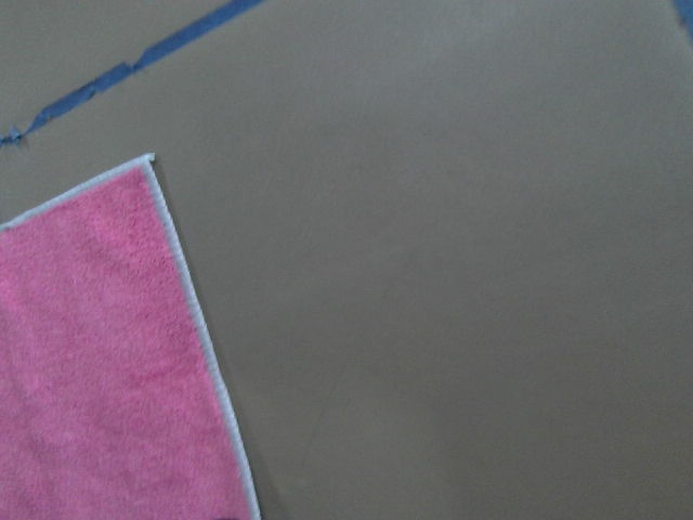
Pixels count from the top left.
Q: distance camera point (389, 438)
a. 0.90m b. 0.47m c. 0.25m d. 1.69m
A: c. 0.25m
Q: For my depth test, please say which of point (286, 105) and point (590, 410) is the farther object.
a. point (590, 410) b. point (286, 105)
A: b. point (286, 105)
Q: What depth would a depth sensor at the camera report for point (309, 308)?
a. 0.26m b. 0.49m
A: a. 0.26m
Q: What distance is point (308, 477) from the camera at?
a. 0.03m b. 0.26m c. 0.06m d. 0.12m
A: b. 0.26m
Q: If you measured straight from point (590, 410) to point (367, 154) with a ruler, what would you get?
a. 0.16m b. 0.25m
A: a. 0.16m
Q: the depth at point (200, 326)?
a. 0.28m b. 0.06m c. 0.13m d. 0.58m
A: a. 0.28m
